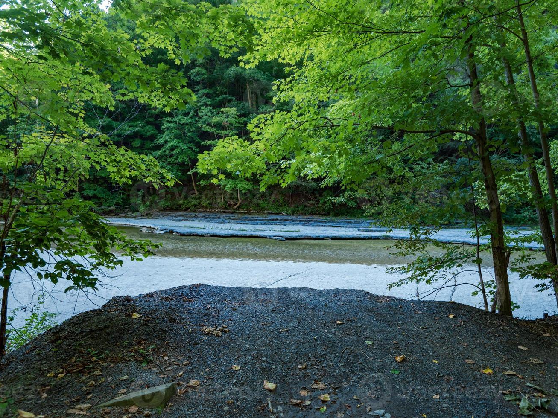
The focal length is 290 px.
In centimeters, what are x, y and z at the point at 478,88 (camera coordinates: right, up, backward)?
(231, 139, -331)

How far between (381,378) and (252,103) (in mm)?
23869

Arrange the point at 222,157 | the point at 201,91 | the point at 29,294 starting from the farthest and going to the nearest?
the point at 201,91, the point at 29,294, the point at 222,157

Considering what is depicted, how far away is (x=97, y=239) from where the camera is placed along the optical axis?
2645 millimetres

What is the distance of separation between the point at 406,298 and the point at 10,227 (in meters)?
4.96

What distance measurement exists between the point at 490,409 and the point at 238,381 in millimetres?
1753

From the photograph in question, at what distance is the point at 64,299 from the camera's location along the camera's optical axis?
16.1ft

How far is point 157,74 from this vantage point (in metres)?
3.01

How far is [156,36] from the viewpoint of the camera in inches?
132

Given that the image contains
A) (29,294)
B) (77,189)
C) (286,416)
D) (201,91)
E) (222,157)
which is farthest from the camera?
(201,91)

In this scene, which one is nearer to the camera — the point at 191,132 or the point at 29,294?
the point at 29,294

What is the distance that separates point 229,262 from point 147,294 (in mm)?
3861

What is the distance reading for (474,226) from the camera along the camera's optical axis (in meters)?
3.51

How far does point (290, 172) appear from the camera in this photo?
2.97 meters

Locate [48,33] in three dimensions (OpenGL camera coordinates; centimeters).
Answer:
(-186, 142, -244)

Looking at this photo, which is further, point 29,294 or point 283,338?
point 29,294

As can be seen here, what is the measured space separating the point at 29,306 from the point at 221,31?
4.72m

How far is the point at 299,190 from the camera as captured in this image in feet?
72.6

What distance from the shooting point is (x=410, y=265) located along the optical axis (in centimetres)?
382

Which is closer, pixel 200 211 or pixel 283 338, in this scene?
pixel 283 338

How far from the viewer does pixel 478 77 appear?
10.1ft

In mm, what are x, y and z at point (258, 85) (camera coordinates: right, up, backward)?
(-1587, 9728, -23184)

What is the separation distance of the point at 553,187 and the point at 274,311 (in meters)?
3.84
